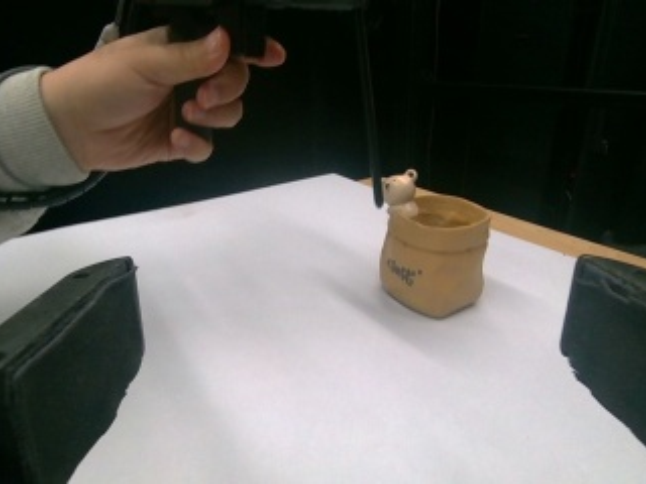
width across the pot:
7.7 cm
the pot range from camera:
32.1 cm
